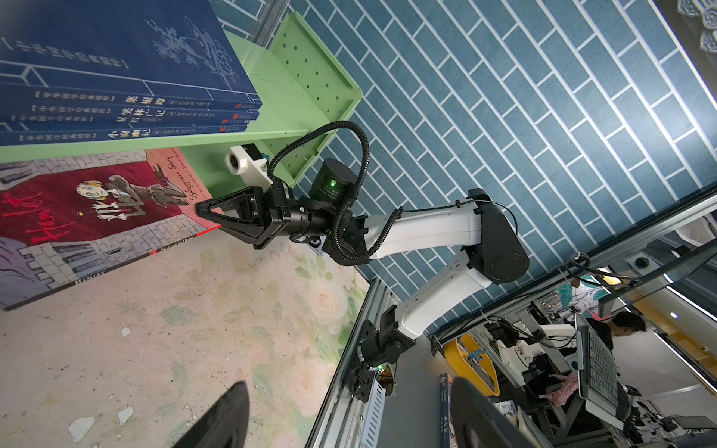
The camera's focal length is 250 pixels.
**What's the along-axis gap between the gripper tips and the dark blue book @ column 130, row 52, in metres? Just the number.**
0.121

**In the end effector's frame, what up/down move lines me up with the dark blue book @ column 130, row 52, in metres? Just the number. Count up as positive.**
0.117

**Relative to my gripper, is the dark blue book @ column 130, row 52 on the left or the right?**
left

